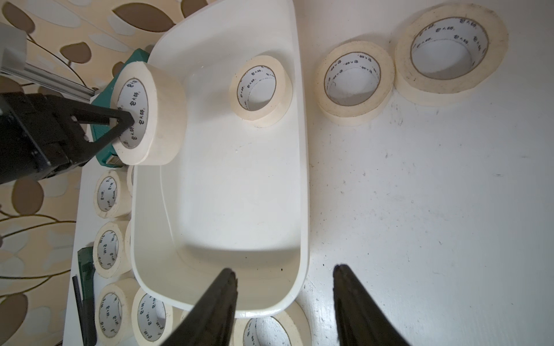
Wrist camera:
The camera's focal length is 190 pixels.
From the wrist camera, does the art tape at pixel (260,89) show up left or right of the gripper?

left

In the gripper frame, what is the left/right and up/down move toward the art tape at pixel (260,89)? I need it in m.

0.041m to the left / 0.049m up

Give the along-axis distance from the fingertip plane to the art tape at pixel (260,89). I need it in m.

roughly 0.351m

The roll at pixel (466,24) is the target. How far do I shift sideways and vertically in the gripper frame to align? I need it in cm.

23.8cm to the right / 13.3cm up

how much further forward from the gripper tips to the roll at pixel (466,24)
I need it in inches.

roughly 9.5in

